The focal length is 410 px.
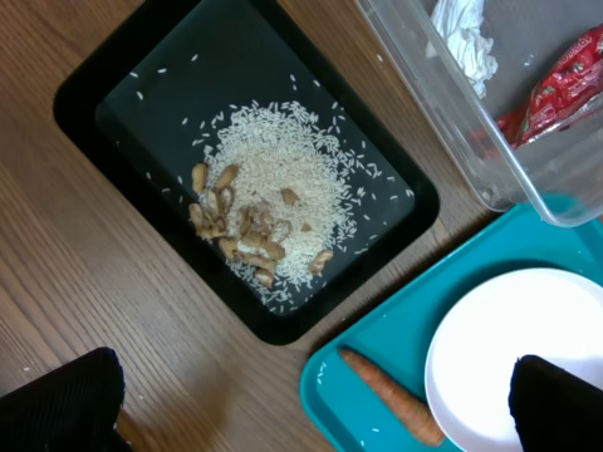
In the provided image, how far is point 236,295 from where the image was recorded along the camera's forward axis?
36.4 cm

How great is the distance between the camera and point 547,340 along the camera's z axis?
35.4 cm

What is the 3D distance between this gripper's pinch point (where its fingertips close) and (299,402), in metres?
0.318

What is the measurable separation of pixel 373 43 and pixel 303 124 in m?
0.089

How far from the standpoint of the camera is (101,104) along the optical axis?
0.353 meters

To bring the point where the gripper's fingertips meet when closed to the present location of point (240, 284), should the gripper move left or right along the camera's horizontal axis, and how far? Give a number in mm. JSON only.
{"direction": "left", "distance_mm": 57}

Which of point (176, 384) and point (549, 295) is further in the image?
point (176, 384)

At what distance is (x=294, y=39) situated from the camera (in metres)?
0.335

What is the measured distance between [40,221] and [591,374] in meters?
0.516

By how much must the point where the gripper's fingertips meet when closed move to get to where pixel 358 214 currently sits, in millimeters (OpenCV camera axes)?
(47, -44, 260)

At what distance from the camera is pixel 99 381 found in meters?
0.088

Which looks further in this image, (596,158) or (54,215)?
(54,215)

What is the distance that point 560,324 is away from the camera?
0.349 meters

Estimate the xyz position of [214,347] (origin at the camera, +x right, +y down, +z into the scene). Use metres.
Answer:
(-0.081, 0.112, 0.381)

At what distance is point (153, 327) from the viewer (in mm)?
381

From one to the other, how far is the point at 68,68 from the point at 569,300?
0.476 meters

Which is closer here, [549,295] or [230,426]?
[549,295]

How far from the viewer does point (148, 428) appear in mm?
395

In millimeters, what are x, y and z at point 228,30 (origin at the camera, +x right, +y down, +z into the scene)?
(-61, -162, 340)

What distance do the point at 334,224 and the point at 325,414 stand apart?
178 millimetres

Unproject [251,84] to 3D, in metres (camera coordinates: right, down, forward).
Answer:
(-0.042, -0.119, 0.345)

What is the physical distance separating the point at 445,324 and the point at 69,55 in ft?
1.300

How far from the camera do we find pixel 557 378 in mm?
77

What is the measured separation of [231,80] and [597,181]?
32.0 cm

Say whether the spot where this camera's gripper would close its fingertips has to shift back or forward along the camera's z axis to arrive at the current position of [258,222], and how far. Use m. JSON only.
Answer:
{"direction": "forward", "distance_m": 0.258}
